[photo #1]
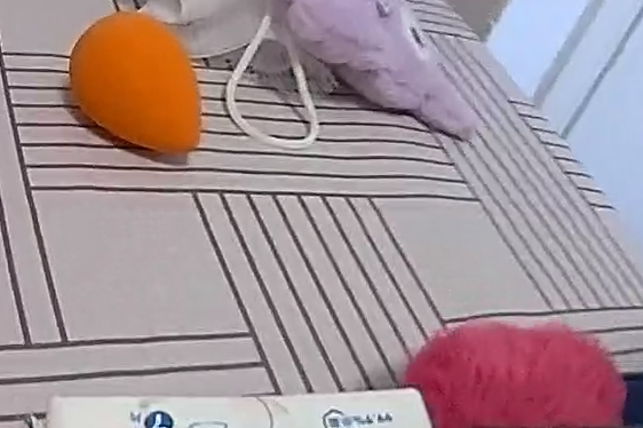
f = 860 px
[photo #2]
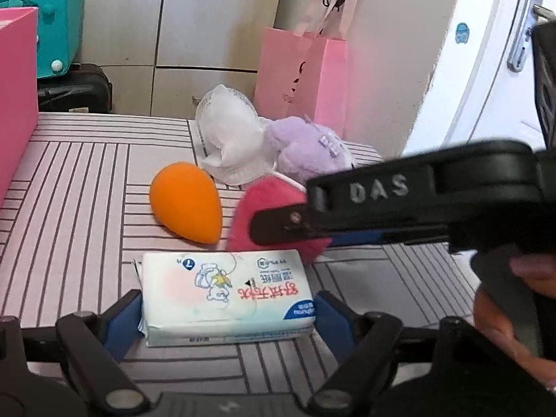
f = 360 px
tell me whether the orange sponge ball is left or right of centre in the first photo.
Left.
